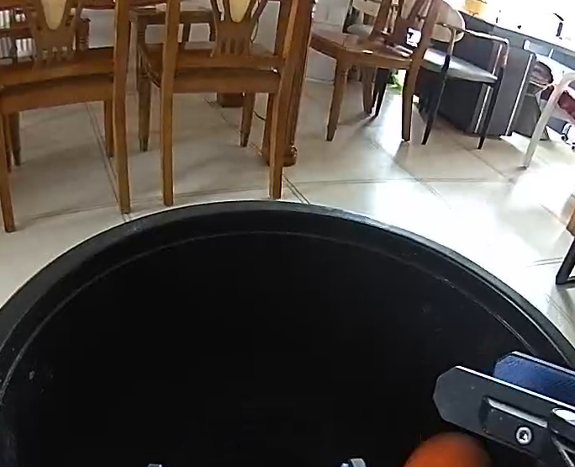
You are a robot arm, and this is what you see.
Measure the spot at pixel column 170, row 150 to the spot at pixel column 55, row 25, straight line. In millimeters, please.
571 millimeters
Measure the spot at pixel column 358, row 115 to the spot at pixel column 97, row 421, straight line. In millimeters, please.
2830 millimeters
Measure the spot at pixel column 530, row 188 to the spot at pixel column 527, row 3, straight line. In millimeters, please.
2194 millimeters
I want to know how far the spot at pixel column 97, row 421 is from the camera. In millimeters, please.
237 millimeters
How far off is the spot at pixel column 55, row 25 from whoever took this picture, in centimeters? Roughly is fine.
128 centimeters
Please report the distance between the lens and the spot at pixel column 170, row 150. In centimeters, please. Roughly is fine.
167 centimeters
